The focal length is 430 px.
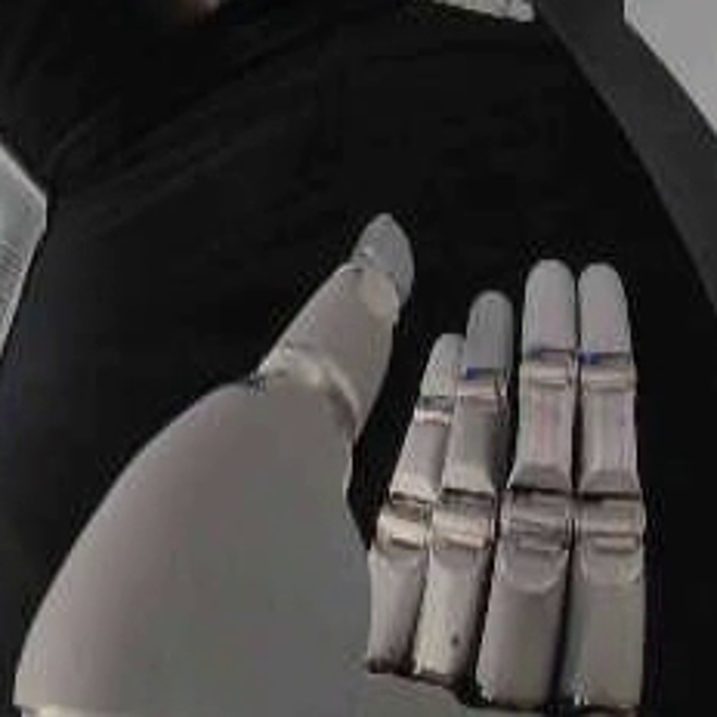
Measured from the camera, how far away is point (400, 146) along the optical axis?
0.92m

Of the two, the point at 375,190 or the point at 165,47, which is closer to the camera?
the point at 375,190

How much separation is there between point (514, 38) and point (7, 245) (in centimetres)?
180.8

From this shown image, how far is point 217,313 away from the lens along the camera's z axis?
882 mm

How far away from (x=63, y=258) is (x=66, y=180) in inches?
18.44

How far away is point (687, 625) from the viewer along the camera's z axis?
386 millimetres

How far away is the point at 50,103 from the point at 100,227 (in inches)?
20.30

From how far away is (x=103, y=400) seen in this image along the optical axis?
90.4cm

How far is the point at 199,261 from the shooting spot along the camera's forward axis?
98.1 centimetres

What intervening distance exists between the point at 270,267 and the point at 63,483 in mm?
658

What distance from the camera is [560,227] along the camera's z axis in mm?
717

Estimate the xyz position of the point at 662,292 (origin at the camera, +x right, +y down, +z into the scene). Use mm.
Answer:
(502, -101, 597)

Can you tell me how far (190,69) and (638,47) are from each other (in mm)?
1494

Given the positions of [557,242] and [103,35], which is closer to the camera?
[557,242]

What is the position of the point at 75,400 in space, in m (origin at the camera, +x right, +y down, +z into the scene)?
(-0.738, 0.069, 0.944)

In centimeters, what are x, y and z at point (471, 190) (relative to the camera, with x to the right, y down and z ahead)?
(22.4, -27.1, 80.9)

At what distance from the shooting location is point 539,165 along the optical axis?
0.79m

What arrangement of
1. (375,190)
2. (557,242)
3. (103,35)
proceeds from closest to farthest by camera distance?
(557,242), (375,190), (103,35)

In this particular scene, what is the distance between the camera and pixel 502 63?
3.161 ft

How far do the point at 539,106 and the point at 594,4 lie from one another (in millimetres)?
541

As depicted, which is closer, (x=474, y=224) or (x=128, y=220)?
(x=474, y=224)

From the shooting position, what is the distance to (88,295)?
1.11 metres

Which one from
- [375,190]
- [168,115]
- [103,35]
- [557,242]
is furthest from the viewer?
[168,115]
